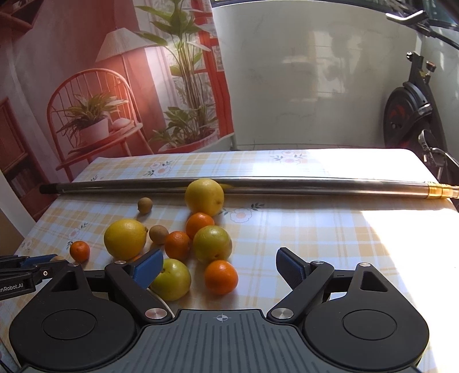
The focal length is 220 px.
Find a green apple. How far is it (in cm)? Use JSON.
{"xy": [212, 244], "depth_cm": 23.5}
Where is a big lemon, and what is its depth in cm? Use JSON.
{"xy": [125, 238], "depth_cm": 25.8}
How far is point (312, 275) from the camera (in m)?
0.080
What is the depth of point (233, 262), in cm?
25.5
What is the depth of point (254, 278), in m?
0.232
